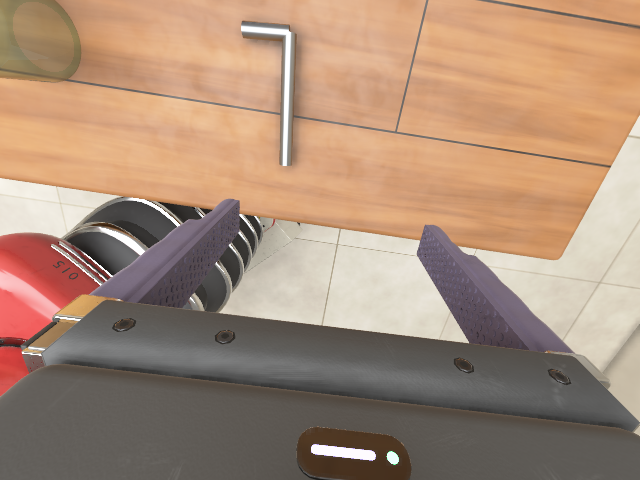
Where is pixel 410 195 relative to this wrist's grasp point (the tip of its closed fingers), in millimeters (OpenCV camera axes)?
(114, -51, 185)

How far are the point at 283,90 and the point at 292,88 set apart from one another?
0.034 feet

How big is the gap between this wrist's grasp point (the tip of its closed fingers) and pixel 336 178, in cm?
19.4

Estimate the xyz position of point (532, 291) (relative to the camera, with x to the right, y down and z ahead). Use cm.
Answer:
(98.1, 23.8, 135.2)

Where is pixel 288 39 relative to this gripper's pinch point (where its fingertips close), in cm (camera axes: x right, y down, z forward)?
(-4.1, -20.5, 10.4)

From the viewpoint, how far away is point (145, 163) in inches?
15.25

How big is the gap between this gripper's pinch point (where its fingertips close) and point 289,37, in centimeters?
23.5

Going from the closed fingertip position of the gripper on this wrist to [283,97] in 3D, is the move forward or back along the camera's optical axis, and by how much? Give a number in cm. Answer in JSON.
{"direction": "forward", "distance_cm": 12.8}

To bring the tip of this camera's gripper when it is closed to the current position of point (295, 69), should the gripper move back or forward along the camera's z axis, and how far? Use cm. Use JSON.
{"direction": "forward", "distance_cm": 12.9}

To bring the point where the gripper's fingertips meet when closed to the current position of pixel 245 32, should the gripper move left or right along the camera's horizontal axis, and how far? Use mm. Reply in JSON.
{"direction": "left", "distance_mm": 87}

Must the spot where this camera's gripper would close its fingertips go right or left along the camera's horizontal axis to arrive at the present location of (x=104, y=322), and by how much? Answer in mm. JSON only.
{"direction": "left", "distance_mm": 59}

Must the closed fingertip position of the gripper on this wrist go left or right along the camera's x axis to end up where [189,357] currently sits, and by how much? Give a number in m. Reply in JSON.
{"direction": "left", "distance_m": 0.036}

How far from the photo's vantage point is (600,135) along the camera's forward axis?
0.355 meters

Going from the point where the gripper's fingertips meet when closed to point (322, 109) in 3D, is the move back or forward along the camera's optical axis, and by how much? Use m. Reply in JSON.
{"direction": "forward", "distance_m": 0.145}

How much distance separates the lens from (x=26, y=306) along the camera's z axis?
0.425 meters

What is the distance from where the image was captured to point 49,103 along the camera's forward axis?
36.1 cm

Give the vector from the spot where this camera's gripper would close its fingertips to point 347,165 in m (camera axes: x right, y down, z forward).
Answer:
(0.028, -0.088, 0.172)

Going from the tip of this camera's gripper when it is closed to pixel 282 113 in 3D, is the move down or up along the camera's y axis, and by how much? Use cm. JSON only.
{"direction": "up", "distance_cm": 14.0}

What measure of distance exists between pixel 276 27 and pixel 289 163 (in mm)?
141

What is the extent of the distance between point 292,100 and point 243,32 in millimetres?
82
